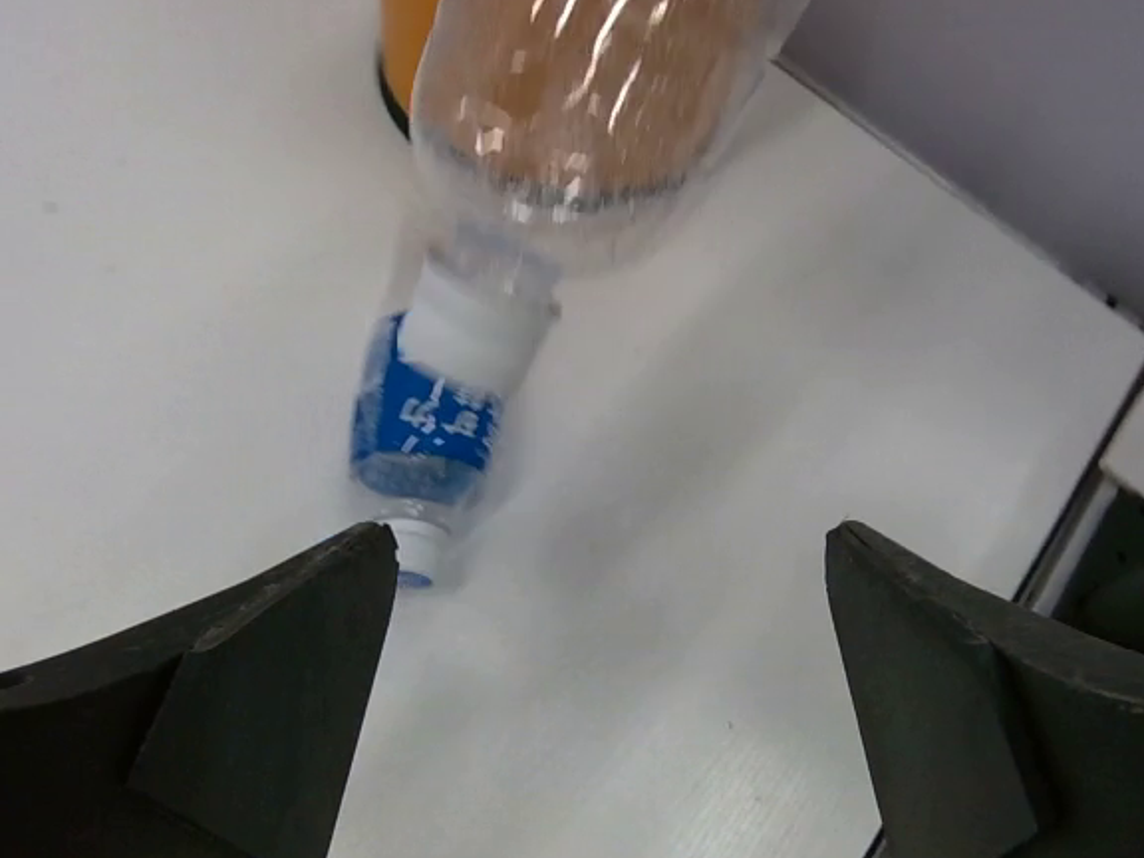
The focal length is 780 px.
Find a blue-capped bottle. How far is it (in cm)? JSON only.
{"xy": [447, 358], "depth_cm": 32.7}
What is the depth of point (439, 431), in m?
0.316
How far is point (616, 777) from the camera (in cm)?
32.3
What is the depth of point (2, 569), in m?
0.309
